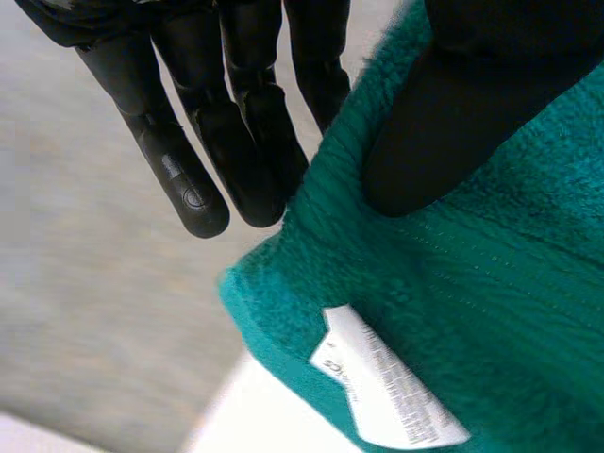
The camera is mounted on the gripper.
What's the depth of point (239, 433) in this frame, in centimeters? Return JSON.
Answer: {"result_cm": 45.9}
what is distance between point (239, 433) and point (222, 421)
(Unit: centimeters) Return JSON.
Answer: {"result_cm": 6.9}
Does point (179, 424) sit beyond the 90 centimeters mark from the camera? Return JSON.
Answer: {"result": false}
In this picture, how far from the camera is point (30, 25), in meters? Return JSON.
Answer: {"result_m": 0.461}
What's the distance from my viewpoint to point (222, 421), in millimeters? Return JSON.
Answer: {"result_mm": 517}
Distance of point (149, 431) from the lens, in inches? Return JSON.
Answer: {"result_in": 22.1}
